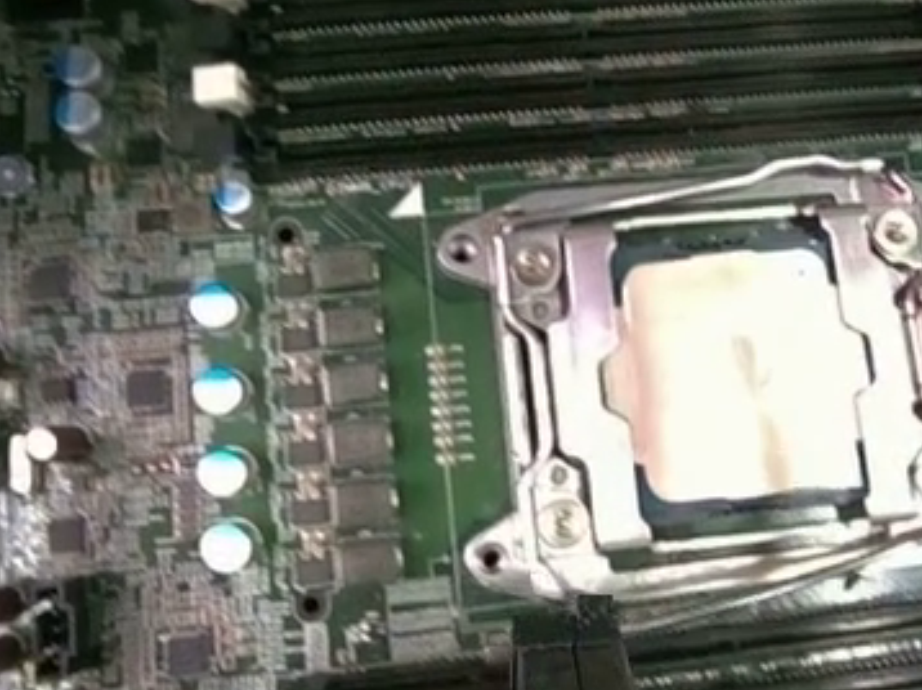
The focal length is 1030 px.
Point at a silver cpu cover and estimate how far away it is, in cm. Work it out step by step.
Location: (724, 354)
Edge pixels: (696, 182), (749, 590)
Apparent size = sqrt((749 - 696)^2 + (590 - 182)^2) = 411 px
True size ≈ 7.5 cm
Distance from the camera = focal length * true size / apparent size = 1030 * 7.5 / 411 = 18.8 cm
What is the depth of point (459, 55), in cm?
19.8
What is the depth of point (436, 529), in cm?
18.2
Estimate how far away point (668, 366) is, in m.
0.183
